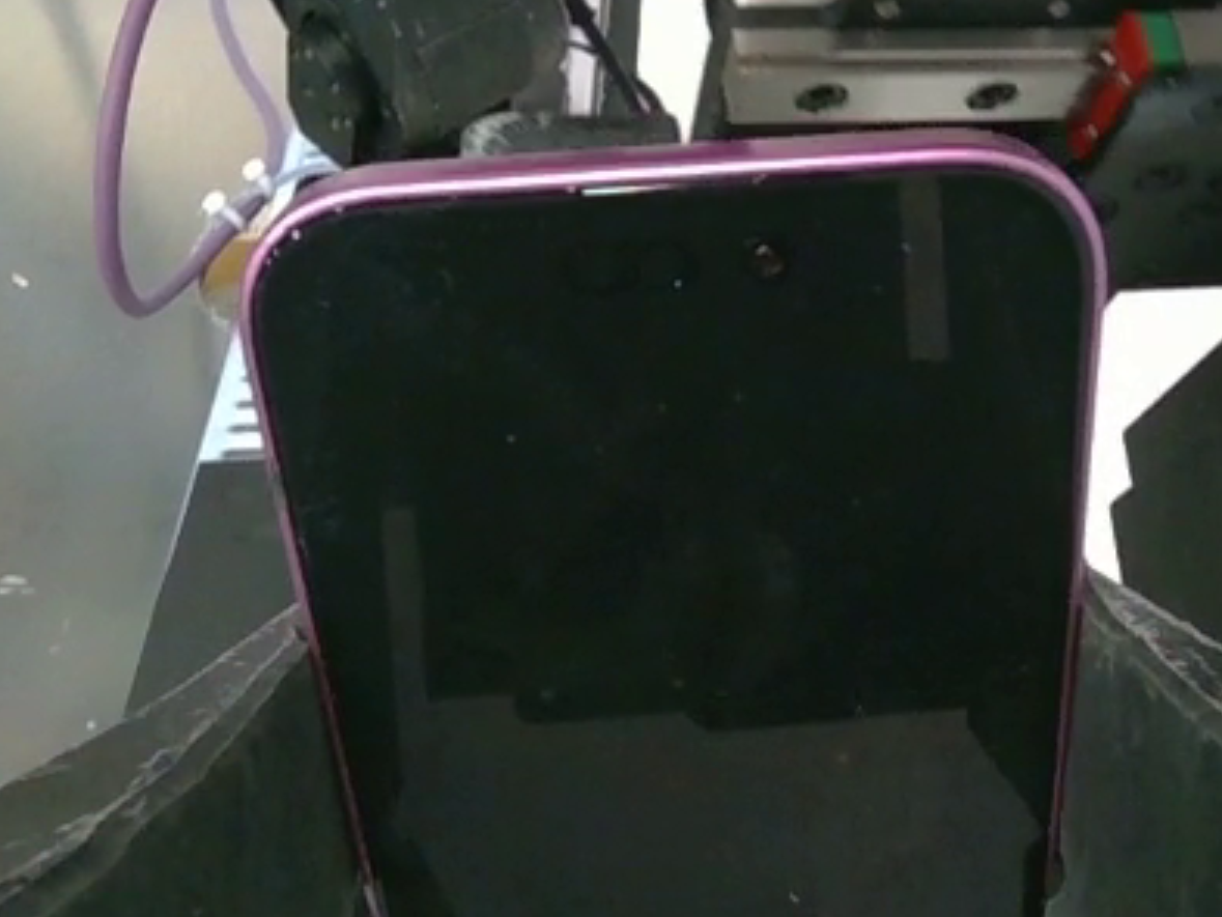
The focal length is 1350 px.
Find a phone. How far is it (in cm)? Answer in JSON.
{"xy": [676, 387], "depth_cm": 10.9}
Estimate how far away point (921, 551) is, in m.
0.12
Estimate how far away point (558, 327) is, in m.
0.11
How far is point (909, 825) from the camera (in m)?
0.13
